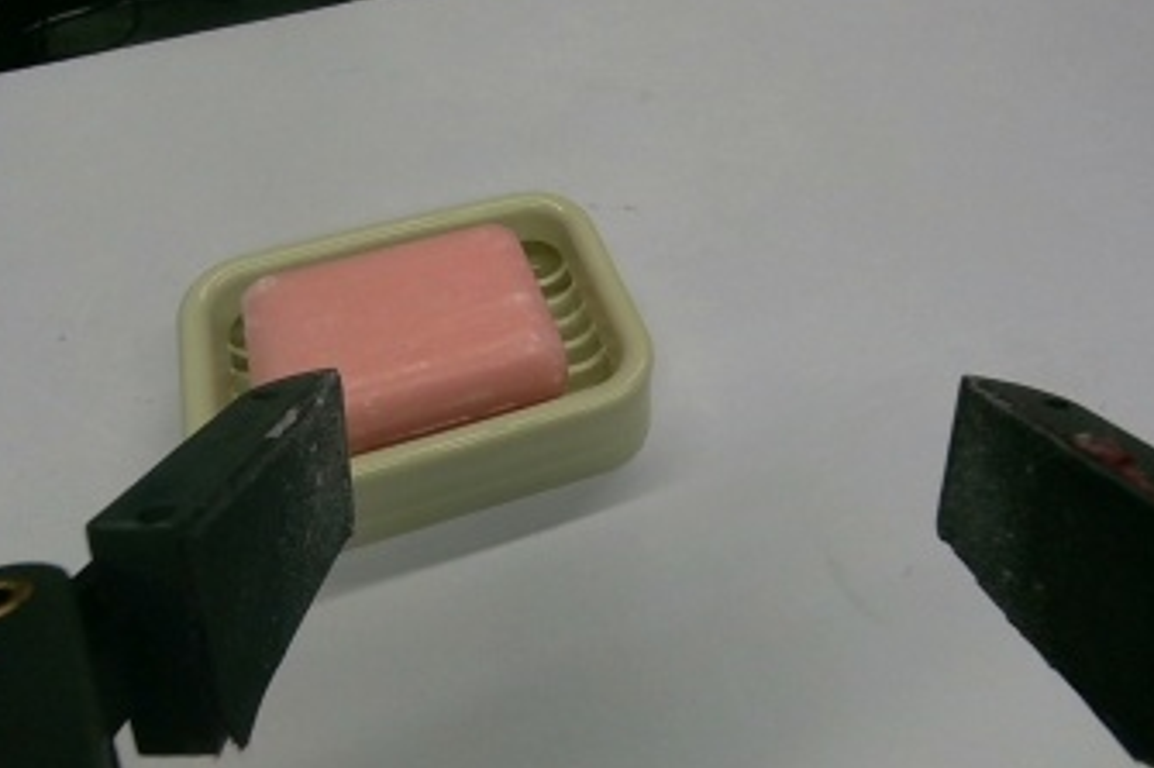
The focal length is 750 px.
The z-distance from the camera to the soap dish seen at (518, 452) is 19.3 cm.
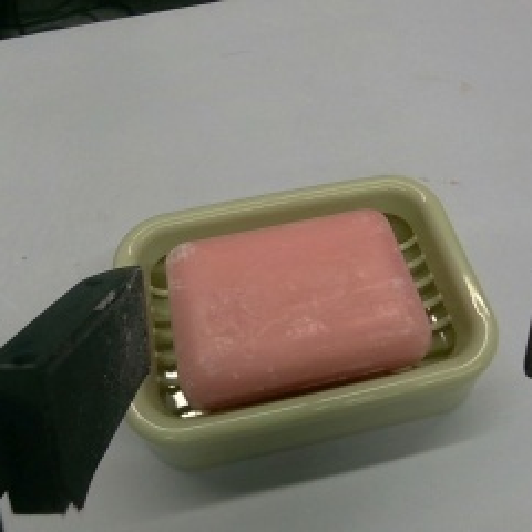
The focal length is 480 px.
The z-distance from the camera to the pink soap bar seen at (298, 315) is 14.3 cm.
